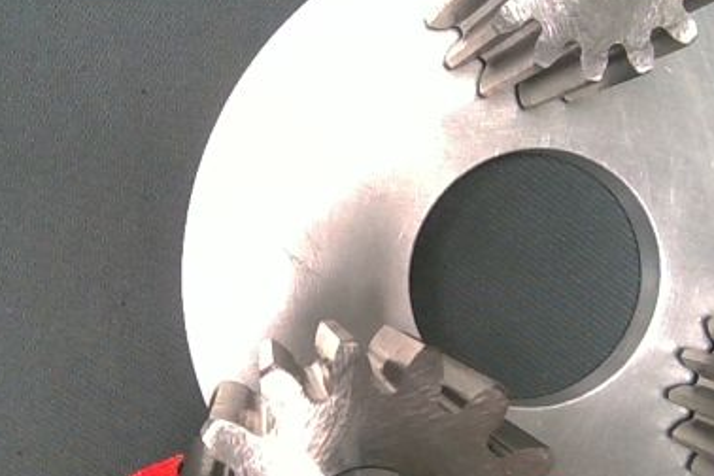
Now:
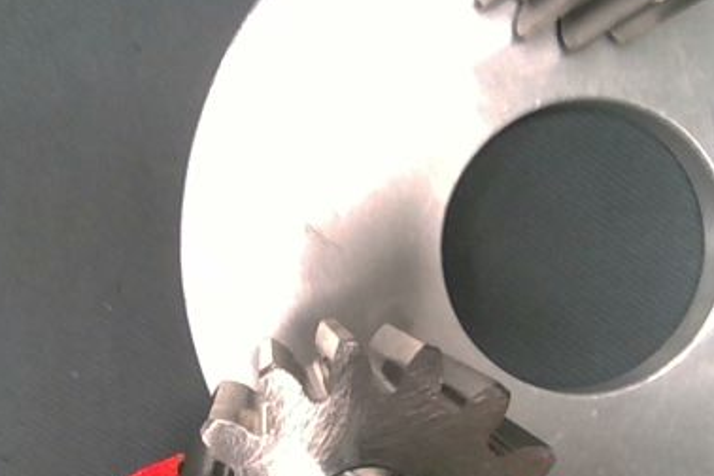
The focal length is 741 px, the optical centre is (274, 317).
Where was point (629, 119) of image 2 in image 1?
[579, 167]
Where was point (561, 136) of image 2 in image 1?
[518, 179]
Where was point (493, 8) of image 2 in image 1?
[460, 68]
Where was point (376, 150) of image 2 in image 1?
[354, 190]
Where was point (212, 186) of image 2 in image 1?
[209, 219]
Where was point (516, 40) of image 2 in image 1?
[479, 97]
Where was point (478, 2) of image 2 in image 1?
[446, 64]
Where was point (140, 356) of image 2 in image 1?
[142, 364]
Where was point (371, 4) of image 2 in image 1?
[352, 62]
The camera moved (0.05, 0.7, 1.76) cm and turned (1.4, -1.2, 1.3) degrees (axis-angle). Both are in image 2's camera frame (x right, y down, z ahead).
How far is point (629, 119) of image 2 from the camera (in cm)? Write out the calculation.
In image 1: (579, 167)
Lens distortion: small
Corrected for the turn = (579, 167) rotated by (-1.4, 1.2, -1.3) degrees = (592, 177)
Parallax in y = 177 - 119 = 58 px
Pixels from centre = 177 - 317 = -140 px
Depth = (focal length * move down - pixels from centre * move ahead) / parallax = (741 * 0.7 - (-140) * 1.76) / 58 = (518.7 - (-246.4)) / 58 = 765.1 / 58 = 13.2 cm
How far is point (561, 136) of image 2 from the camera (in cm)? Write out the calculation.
In image 1: (518, 179)
Lens distortion: small
Corrected for the turn = (518, 179) rotated by (-1.4, 1.2, -1.3) degrees = (531, 191)
Parallax in y = 191 - 136 = 55 px
Pixels from centre = 191 - 317 = -126 px
Depth = (focal length * move down - pixels from centre * move ahead) / parallax = (741 * 0.7 - (-126) * 1.76) / 55 = (518.7 - (-221.76)) / 55 = 740.46 / 55 = 13.5 cm
